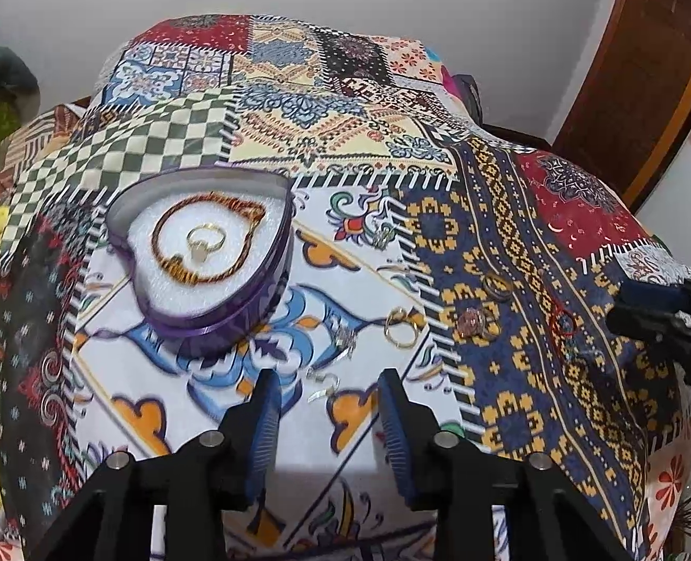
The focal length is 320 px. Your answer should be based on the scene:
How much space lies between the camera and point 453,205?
0.221m

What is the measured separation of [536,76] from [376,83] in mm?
1609

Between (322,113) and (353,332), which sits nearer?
(353,332)

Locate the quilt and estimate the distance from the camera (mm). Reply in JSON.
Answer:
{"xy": [512, 253], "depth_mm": 225}

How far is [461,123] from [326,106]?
380 millimetres

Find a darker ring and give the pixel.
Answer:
(495, 286)

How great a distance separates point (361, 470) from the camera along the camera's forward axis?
0.106m

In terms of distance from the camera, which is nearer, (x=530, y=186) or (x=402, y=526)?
(x=402, y=526)

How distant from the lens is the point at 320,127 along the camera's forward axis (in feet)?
0.745

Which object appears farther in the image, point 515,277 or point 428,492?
point 515,277

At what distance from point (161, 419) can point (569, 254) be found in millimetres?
297

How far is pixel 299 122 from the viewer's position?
227 millimetres

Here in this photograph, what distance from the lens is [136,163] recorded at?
0.180 m

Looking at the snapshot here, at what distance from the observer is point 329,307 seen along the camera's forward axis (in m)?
0.159

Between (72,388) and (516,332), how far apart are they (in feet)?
0.801

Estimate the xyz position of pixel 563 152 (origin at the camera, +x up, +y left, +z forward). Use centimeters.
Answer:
(85.5, -143.8, 163.5)

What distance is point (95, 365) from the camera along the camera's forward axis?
0.370 ft

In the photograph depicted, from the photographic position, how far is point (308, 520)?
9.0 centimetres

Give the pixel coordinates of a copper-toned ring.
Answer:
(476, 322)

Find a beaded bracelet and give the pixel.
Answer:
(209,239)

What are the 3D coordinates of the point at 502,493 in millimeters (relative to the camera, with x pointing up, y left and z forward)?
(-52, -40, 60)
